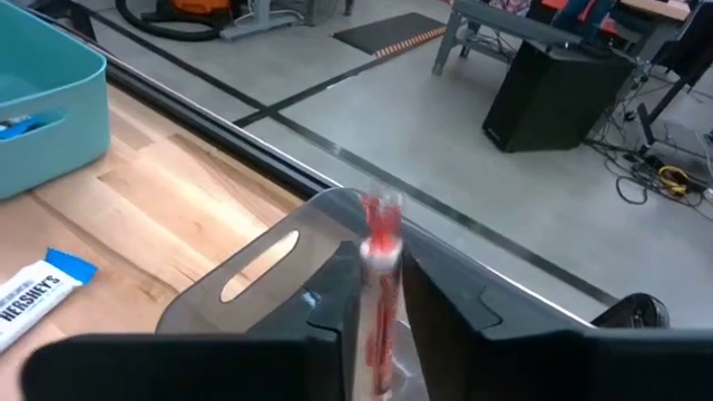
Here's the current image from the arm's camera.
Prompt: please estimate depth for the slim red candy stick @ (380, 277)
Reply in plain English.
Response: The estimated depth of the slim red candy stick @ (380, 277) from the camera is 4.1 in.

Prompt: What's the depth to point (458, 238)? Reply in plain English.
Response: The estimated depth of point (458, 238) from the camera is 61.6 in.

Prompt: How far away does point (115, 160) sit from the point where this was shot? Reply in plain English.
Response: Relative to the camera, point (115, 160) sits at a depth of 12.6 in.

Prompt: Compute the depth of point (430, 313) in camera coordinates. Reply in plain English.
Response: From where the picture was taken, point (430, 313) is about 3.3 in away.

